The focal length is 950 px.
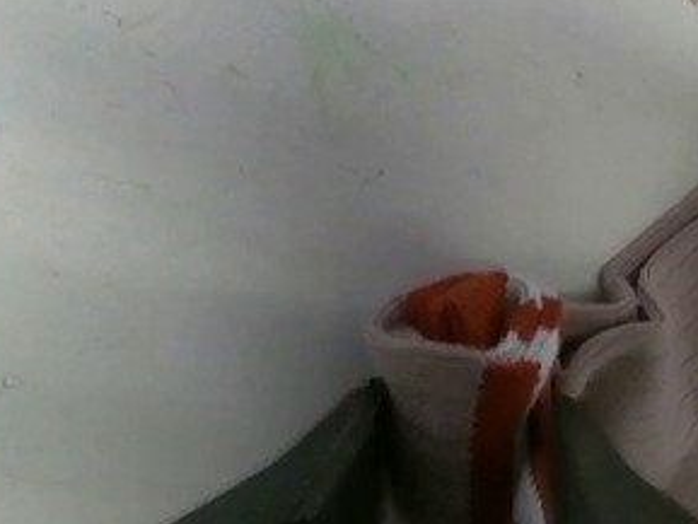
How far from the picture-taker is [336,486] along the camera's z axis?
103 millimetres

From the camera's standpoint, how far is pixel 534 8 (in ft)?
0.49

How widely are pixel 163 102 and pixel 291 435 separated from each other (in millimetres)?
58

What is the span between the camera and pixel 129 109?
0.461 feet

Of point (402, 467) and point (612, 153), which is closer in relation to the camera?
point (402, 467)

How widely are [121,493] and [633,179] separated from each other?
10.1cm

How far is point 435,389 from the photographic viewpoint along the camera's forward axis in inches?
5.19

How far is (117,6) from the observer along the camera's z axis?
137 mm

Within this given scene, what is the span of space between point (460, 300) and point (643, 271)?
0.150ft

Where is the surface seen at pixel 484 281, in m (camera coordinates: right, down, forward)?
(0.021, 0.003, 0.145)

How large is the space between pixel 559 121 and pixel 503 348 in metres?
0.05

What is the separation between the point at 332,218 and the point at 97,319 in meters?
0.04

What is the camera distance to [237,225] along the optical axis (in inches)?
5.86

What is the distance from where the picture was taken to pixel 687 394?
172mm

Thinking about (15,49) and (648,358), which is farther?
(648,358)

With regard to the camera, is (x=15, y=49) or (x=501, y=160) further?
(x=501, y=160)

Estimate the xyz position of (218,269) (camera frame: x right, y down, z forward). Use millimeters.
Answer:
(-19, 1, 150)

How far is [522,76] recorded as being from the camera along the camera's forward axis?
15.3 centimetres

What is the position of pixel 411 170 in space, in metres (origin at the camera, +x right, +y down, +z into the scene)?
(0.010, -0.015, 0.153)

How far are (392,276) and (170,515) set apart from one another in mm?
53

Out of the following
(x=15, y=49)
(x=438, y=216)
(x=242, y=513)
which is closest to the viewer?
(x=242, y=513)

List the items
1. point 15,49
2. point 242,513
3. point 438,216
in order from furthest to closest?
point 438,216 → point 15,49 → point 242,513

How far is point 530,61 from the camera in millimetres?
153
